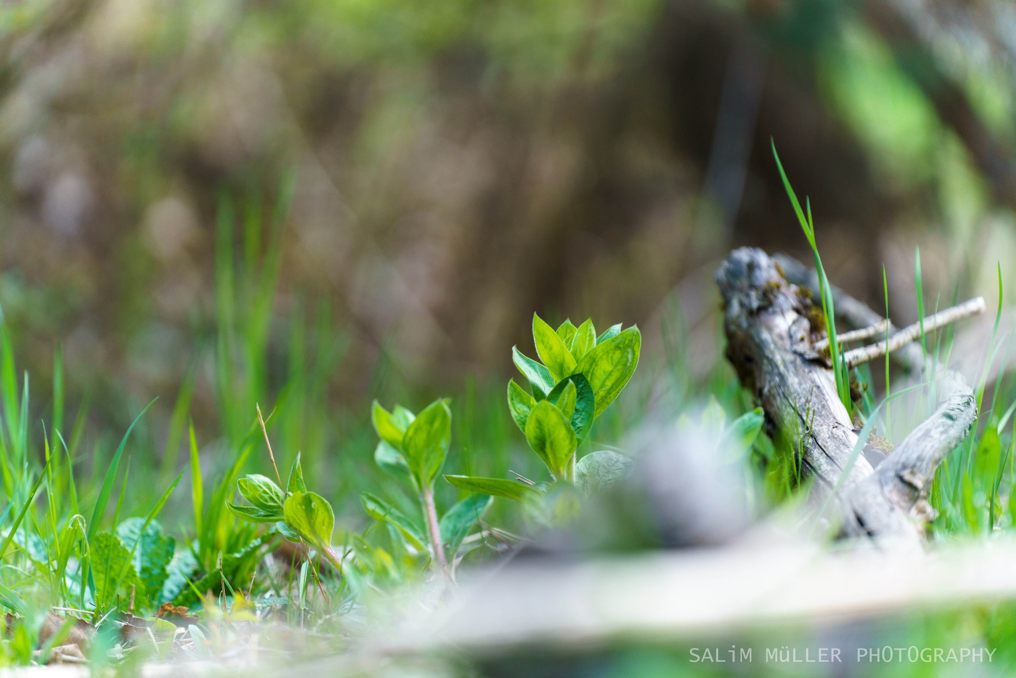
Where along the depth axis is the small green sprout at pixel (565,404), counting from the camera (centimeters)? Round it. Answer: The camera is 30 centimetres from the small green sprout at pixel (565,404).
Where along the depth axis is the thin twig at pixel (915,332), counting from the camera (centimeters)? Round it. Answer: The camera is 36 centimetres from the thin twig at pixel (915,332).
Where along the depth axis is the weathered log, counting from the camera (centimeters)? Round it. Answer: The camera is 32 centimetres from the weathered log.
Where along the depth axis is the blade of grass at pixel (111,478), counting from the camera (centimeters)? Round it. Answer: The camera is 33 centimetres from the blade of grass at pixel (111,478).
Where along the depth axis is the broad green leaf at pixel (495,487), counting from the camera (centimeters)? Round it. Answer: The camera is 29 centimetres from the broad green leaf at pixel (495,487).
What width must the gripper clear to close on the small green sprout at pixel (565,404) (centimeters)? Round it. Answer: I'd say 6 centimetres.
